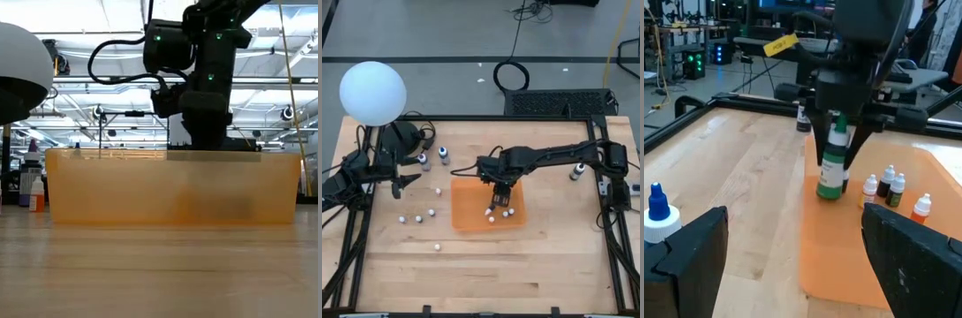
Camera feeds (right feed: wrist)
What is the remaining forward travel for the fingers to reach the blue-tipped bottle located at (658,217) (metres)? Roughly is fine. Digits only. 0.07
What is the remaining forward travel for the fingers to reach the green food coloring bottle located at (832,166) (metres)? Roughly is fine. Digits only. 0.25
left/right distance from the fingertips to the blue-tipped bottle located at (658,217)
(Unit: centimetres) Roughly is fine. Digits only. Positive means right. -8
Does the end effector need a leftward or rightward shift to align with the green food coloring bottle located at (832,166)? right
